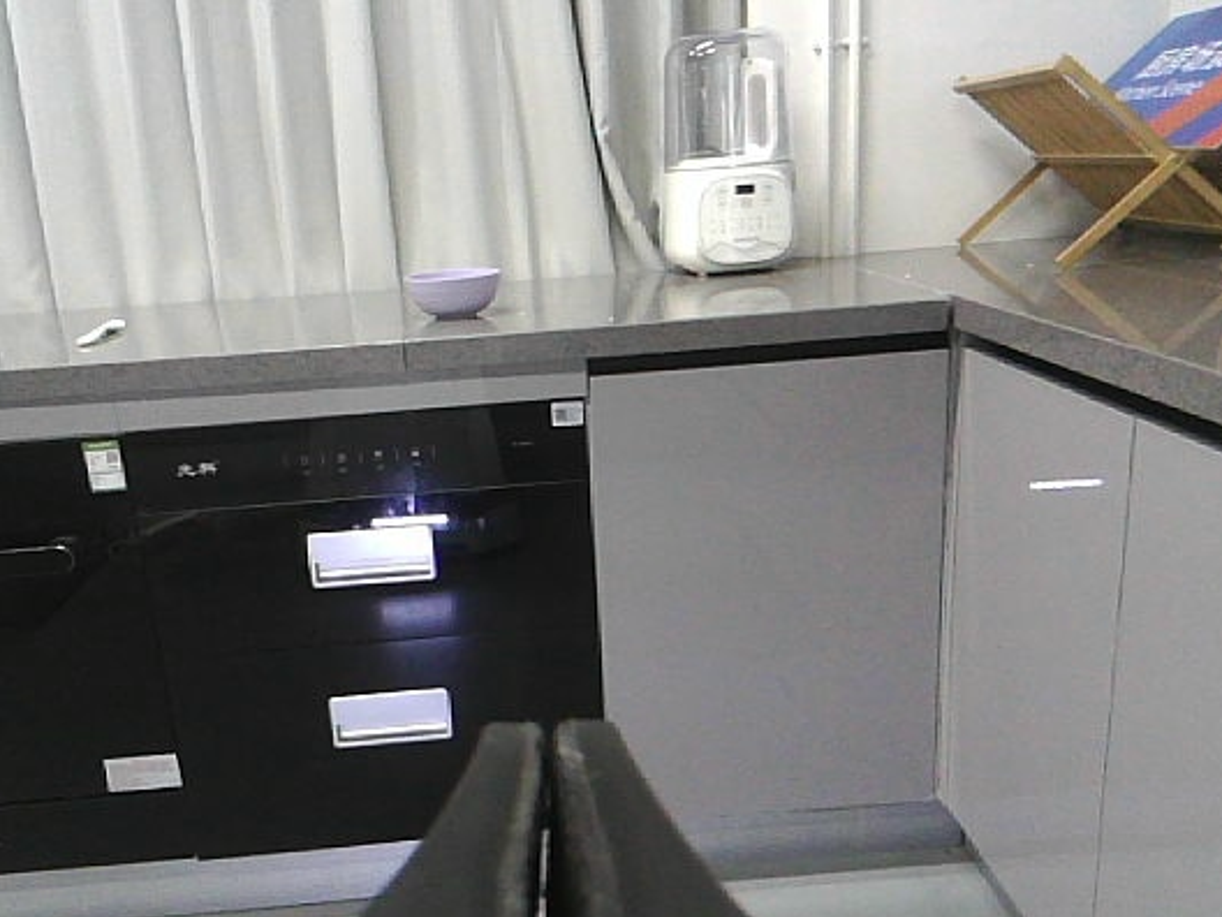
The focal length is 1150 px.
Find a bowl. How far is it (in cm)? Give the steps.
Pixel: (454, 292)
Edges: (411, 297), (497, 292)
Apparent size = √((497 - 411)² + (297 - 292)²) = 86 px
Physical size ≈ 11.5 cm
Depth = focal length · physical size / apparent size = 1150 · 11.5 / 86 = 153.8 cm
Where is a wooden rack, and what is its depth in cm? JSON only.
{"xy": [1075, 128], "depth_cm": 165.9}
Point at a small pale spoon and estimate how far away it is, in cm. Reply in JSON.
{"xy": [102, 332], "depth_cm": 163.9}
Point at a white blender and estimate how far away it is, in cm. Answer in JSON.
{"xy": [727, 158], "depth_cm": 181.6}
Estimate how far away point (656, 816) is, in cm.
9.7
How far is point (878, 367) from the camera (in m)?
1.46
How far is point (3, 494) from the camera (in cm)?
147.0
